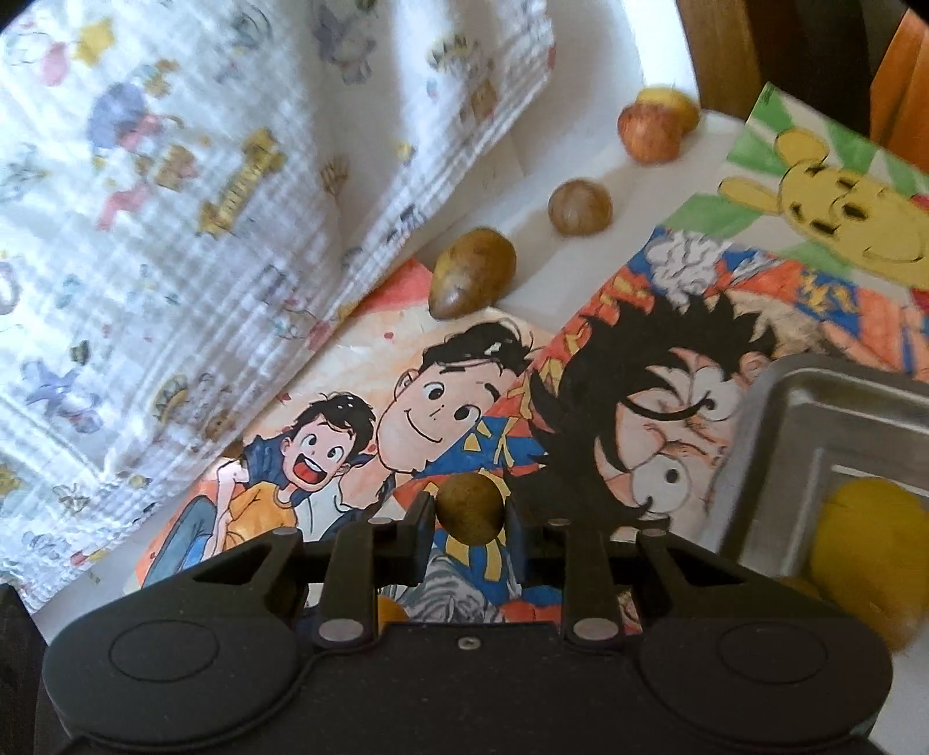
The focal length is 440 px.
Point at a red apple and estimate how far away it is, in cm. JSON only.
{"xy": [649, 132], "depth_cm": 30.6}
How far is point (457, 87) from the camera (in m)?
0.243
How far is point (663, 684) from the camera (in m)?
0.042
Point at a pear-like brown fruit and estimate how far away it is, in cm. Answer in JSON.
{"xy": [474, 273], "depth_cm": 27.3}
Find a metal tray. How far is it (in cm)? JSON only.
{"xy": [813, 442], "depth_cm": 15.6}
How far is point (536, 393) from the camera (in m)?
0.242
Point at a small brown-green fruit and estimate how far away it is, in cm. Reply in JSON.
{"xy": [469, 507], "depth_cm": 13.5}
